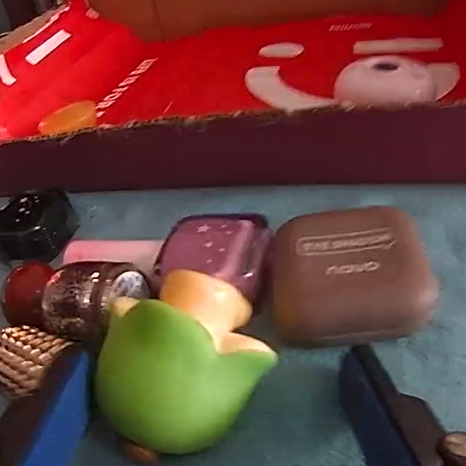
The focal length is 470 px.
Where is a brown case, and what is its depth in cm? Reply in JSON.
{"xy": [348, 277], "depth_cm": 12.5}
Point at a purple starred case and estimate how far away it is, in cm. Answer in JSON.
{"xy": [219, 250], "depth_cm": 14.6}
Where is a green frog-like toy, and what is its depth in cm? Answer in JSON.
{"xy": [174, 383], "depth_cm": 10.1}
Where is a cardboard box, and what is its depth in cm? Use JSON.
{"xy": [291, 163], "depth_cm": 18.0}
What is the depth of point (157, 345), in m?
0.104
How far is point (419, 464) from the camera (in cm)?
6.7
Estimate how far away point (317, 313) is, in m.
0.123
